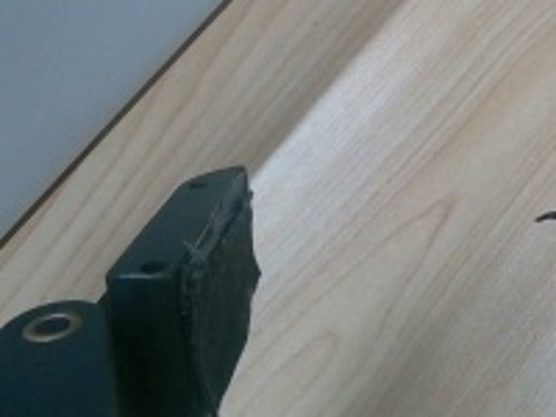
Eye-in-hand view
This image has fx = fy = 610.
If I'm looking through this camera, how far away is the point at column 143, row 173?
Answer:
186 mm
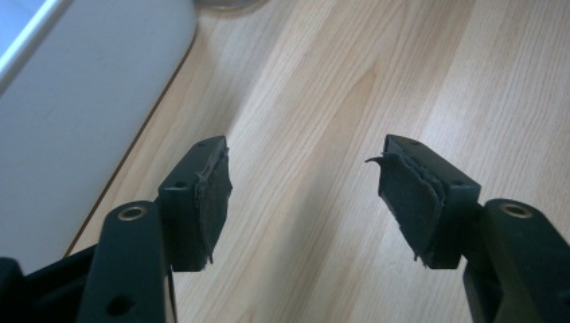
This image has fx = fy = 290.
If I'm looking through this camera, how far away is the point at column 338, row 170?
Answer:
152 mm
